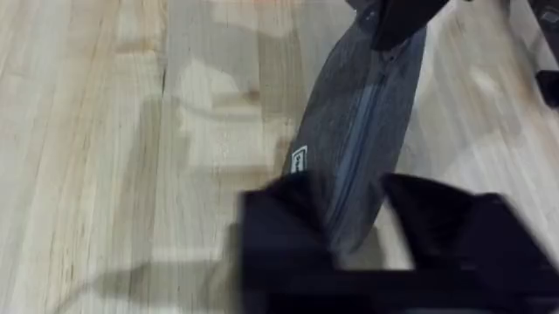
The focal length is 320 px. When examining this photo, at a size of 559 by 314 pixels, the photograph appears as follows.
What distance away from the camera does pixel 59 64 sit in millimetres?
292

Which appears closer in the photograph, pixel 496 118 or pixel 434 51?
pixel 496 118

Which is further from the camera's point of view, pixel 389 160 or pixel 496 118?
pixel 496 118

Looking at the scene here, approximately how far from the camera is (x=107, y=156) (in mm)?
266

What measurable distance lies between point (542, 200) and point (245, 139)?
0.952 ft

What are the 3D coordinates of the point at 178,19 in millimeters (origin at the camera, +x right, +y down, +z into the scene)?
(-102, -146, 329)

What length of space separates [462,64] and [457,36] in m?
0.04

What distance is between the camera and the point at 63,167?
25.8 cm

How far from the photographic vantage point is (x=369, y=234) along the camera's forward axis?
27.0cm

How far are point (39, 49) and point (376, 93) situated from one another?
305 millimetres

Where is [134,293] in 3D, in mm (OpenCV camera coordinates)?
(-103, 97, 230)

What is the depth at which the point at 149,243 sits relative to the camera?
244mm

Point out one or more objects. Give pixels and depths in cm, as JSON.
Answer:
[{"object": "zip", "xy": [362, 131], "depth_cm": 19.3}]

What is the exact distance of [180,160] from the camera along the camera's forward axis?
0.27 meters

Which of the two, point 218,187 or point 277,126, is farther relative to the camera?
point 277,126

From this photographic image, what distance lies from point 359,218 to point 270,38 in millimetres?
225

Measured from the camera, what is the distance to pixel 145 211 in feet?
0.83

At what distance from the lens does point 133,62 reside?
30.3 centimetres
